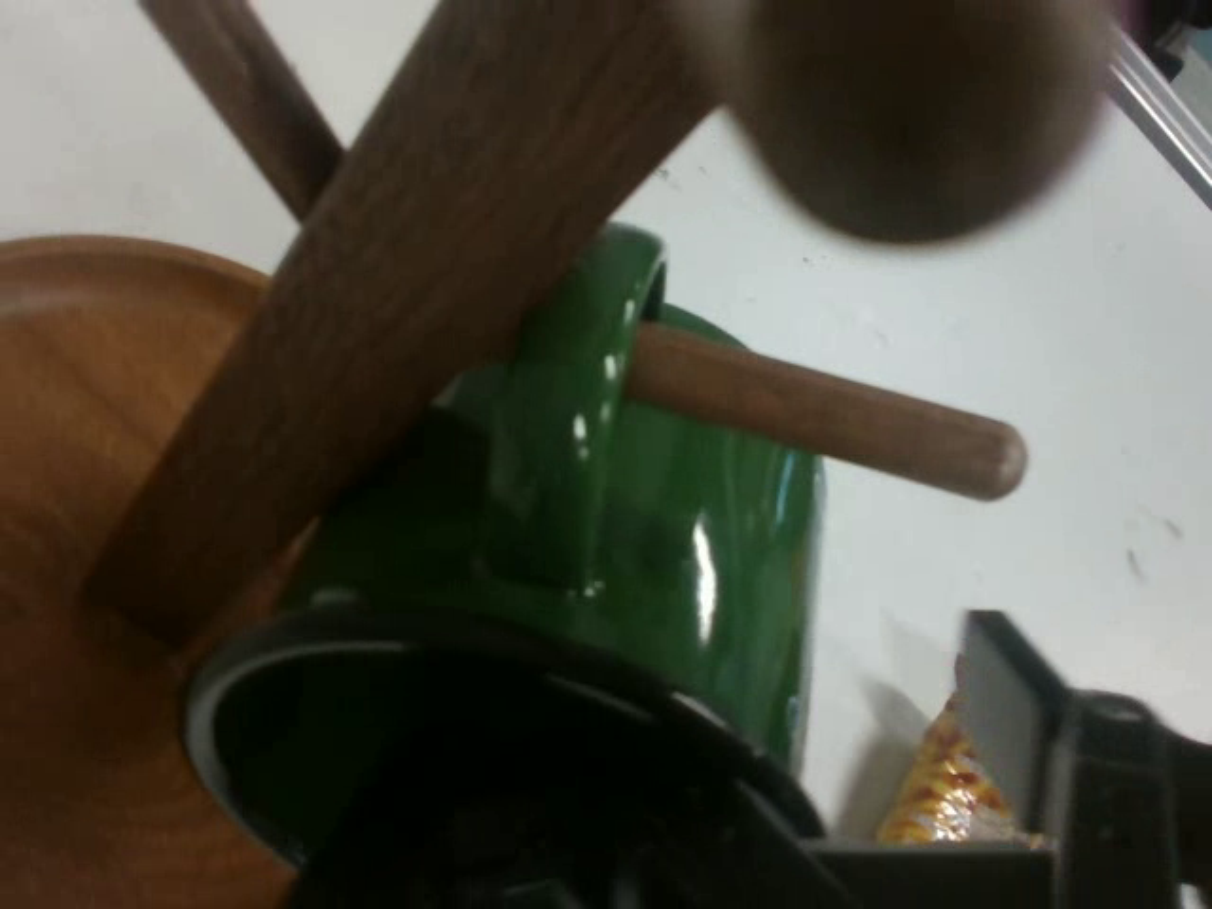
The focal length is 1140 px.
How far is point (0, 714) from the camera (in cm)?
20.8
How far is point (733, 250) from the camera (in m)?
0.39
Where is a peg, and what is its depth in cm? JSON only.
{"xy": [836, 425], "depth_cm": 12.9}
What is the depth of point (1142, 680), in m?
0.42
